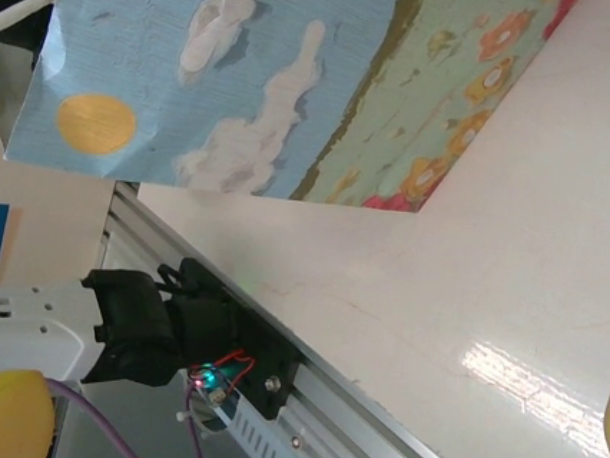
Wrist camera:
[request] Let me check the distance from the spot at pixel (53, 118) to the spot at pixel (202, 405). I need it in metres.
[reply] Estimated: 0.423 metres.
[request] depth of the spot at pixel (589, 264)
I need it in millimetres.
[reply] Close to 311 millimetres.
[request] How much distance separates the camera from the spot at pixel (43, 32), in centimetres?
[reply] Its depth is about 22.7 centimetres.
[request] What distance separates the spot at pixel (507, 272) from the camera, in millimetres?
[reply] The camera is 348 millimetres from the spot at pixel (507, 272).
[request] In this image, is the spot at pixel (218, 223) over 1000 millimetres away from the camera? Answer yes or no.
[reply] No.
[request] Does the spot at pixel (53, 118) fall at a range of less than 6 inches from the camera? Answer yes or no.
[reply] No.
